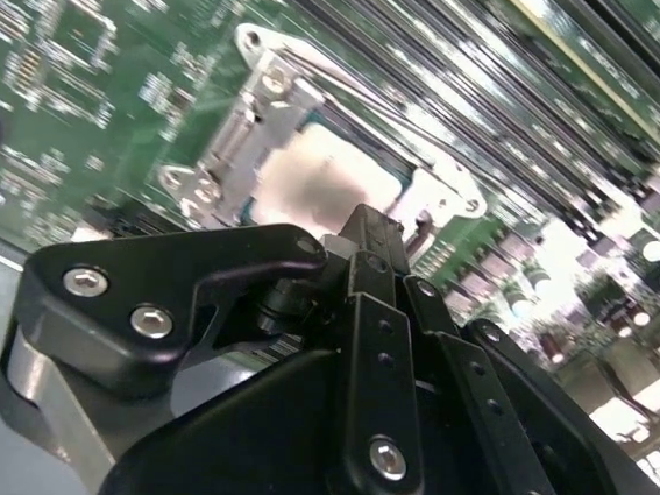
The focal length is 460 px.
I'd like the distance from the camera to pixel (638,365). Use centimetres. 18.6 centimetres
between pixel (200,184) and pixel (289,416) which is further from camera Pixel (200,184)
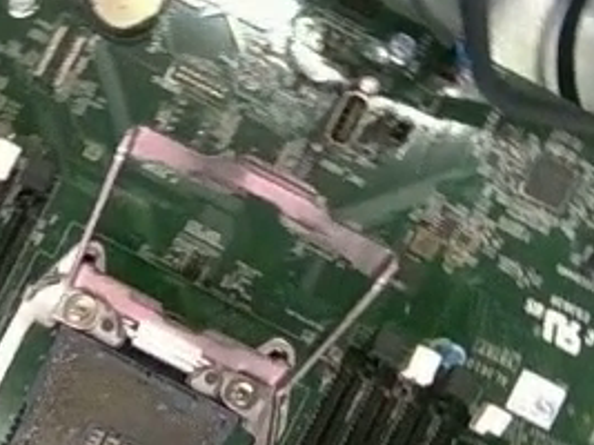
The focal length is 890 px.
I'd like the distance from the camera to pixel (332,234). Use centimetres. 24.0 centimetres
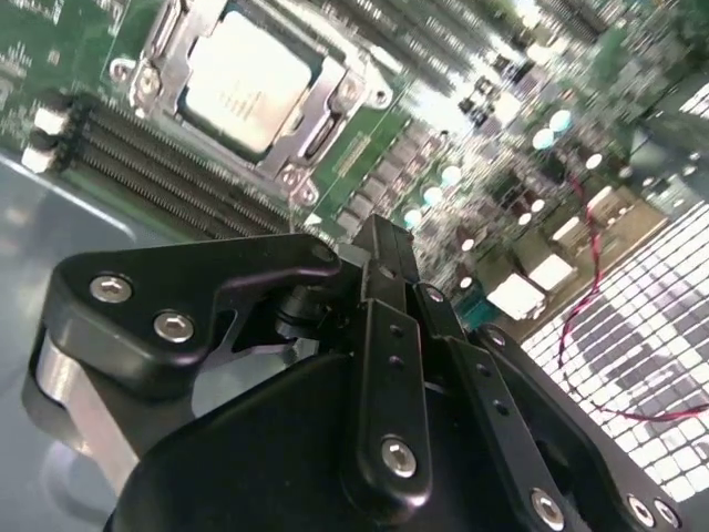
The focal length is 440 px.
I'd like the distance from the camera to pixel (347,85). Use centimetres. 18.1 centimetres
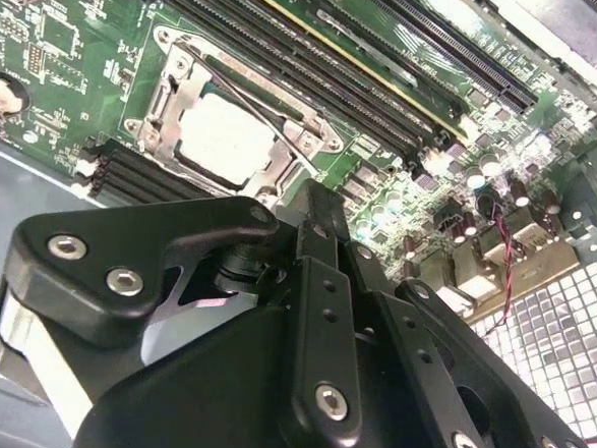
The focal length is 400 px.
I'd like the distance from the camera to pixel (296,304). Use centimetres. 8.5 centimetres
